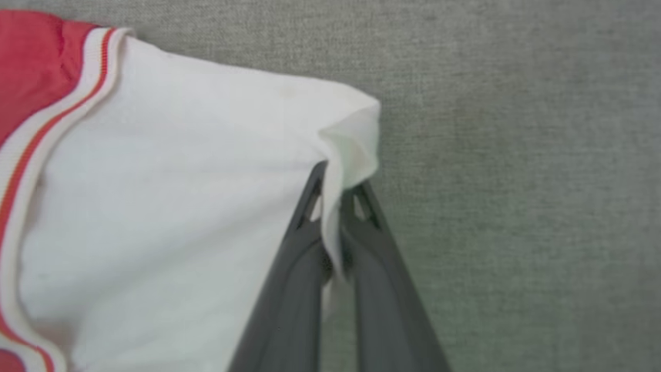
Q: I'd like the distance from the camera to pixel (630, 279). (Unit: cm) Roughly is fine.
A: 12 centimetres from the camera.
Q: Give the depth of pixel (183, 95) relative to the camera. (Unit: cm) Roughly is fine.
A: It's about 13 centimetres away.
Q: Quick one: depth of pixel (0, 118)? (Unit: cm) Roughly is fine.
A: Around 13 centimetres.
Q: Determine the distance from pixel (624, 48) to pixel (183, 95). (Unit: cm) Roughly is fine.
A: Looks like 15 centimetres.
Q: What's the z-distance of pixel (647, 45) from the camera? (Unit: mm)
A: Roughly 113 millimetres from the viewpoint.
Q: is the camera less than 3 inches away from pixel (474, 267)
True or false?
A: false
